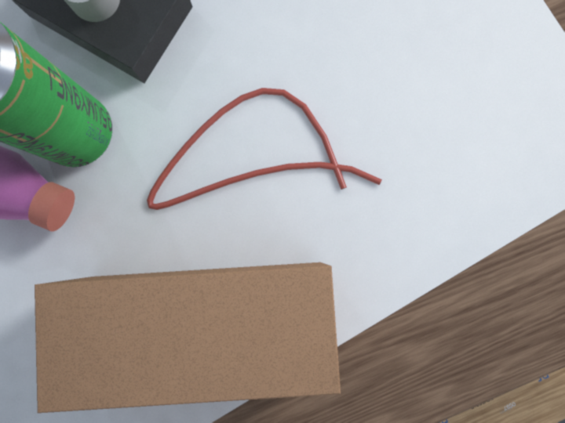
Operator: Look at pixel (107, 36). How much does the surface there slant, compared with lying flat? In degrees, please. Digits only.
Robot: 0
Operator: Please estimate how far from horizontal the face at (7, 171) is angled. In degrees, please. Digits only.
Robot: 39
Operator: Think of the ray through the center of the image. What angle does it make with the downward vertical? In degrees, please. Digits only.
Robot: 4
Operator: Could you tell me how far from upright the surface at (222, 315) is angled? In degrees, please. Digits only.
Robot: 90
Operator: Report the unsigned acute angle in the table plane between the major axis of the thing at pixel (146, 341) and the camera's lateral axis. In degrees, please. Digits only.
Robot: 4
